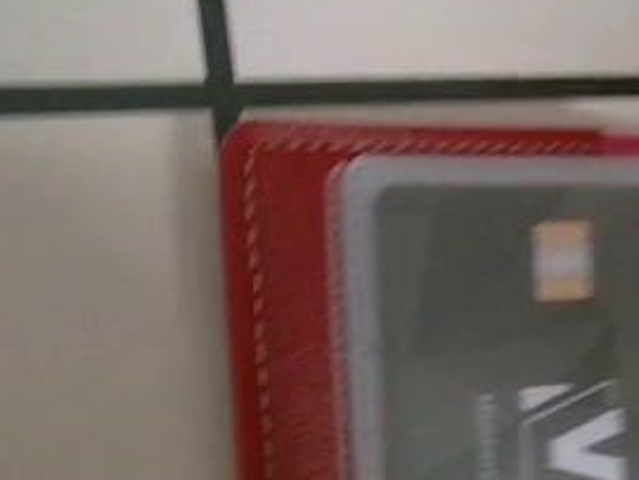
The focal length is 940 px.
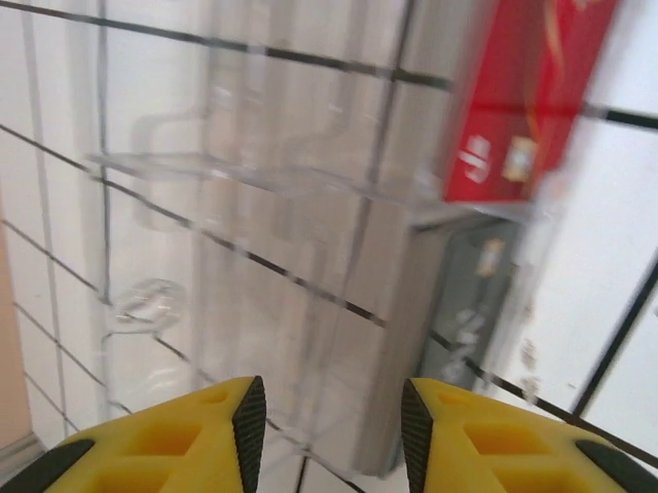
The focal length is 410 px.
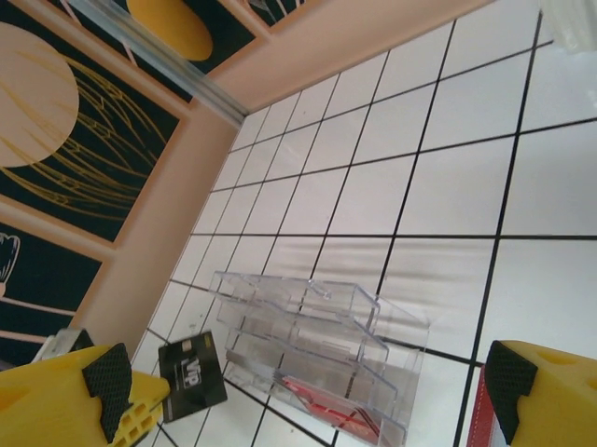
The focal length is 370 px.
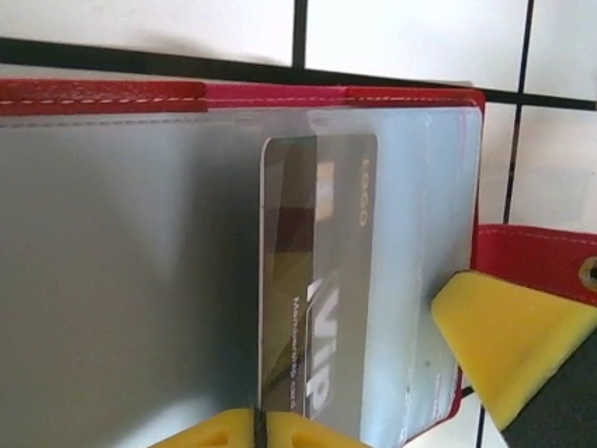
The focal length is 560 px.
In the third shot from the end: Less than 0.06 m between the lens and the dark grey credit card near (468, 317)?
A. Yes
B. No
B. No
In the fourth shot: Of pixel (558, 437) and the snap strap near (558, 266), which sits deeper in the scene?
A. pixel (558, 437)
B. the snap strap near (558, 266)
B. the snap strap near (558, 266)
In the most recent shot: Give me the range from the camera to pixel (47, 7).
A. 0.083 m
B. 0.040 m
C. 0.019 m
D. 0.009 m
A. 0.083 m
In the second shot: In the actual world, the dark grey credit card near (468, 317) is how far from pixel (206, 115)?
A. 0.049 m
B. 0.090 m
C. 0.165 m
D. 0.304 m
C. 0.165 m
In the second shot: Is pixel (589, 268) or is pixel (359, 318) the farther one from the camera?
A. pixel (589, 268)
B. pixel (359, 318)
B. pixel (359, 318)
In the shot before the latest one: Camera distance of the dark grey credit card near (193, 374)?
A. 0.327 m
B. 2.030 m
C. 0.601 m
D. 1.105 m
A. 0.327 m
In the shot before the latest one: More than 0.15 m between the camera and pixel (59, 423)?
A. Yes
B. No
B. No
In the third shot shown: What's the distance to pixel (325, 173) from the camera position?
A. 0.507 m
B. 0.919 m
A. 0.507 m
